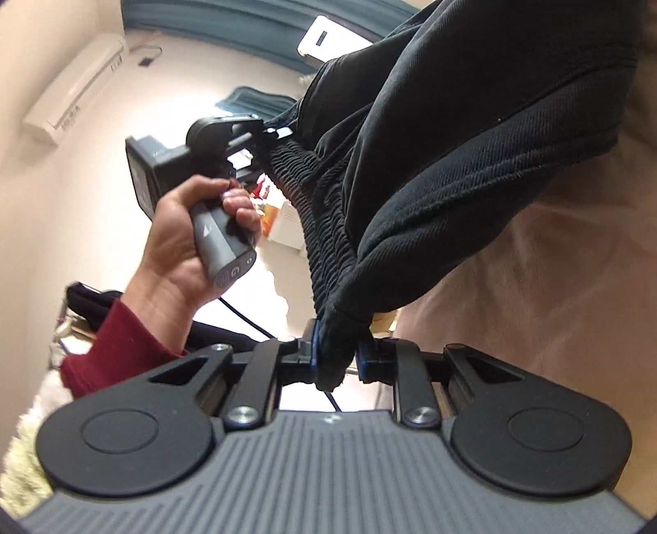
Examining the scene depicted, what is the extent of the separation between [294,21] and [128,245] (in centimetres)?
159.2

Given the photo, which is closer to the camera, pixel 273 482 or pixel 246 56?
pixel 273 482

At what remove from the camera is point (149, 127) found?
4.651 ft

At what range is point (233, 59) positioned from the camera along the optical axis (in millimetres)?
1664

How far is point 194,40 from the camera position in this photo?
1.575m

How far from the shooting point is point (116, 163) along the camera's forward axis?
133.6 cm

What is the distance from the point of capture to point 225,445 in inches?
1.89

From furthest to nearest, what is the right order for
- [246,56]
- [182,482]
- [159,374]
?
1. [246,56]
2. [159,374]
3. [182,482]

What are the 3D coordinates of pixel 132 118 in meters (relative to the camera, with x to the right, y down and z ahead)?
(-1.213, -0.830, 1.389)

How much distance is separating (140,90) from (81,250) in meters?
1.048

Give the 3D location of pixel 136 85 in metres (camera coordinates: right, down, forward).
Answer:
(-1.279, -1.099, 1.418)

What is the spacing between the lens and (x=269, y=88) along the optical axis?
5.587 ft

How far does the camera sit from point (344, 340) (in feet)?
0.349

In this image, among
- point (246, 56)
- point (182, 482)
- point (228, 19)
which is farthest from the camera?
point (246, 56)

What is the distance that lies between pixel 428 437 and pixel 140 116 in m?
1.998

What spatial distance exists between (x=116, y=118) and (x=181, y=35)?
0.781m

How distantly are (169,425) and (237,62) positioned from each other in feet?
7.204

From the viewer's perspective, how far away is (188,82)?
1.534 m

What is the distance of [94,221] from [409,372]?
5.839 feet

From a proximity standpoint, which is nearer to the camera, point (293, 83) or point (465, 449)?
point (465, 449)

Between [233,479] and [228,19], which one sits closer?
[233,479]

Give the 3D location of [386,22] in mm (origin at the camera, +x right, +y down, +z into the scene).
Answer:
(281, -1302, 1311)

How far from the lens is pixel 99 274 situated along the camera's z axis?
1228mm
